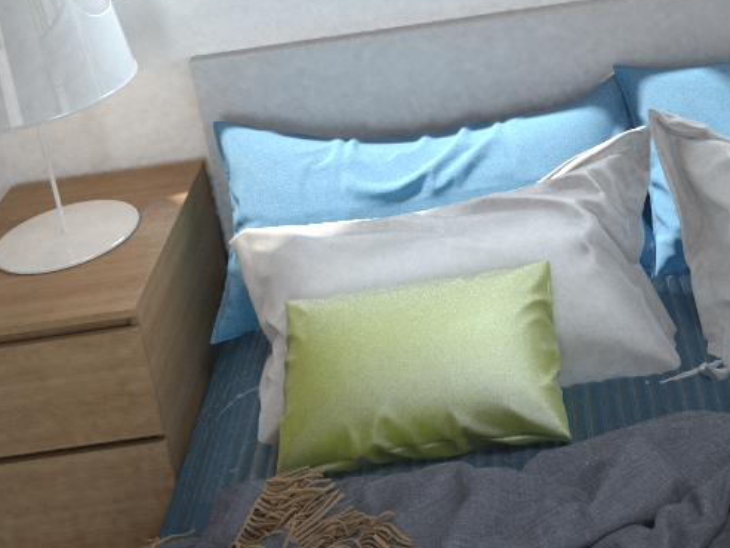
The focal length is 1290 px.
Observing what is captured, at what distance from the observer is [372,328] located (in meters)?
2.23

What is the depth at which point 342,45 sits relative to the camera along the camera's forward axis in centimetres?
274

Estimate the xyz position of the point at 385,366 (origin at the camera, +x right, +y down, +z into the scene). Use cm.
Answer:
(4, 14, 219)

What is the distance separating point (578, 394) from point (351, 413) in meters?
0.39

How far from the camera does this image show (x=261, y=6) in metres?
2.75

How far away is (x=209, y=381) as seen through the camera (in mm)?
2820

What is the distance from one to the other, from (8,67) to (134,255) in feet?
1.45

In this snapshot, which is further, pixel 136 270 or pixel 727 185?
pixel 136 270

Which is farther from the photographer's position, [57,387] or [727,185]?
[57,387]

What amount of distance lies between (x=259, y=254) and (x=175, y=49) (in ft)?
1.83

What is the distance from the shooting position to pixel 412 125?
9.26 feet

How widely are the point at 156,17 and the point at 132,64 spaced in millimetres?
293

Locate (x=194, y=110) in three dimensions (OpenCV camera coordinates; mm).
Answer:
(-373, -353, 2885)

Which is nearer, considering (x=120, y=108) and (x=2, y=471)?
(x=2, y=471)

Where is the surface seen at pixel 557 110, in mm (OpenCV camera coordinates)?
(394, -326, 2664)

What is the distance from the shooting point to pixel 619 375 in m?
2.29

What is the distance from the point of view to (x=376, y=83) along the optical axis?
2.78 m

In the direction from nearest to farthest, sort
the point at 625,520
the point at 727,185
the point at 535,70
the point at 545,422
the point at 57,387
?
the point at 625,520
the point at 545,422
the point at 727,185
the point at 57,387
the point at 535,70

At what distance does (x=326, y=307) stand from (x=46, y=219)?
75 cm

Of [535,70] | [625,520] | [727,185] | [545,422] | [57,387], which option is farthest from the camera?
[535,70]

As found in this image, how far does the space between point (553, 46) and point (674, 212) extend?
1.48 ft

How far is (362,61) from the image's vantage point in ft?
9.05

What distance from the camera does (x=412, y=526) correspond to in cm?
195
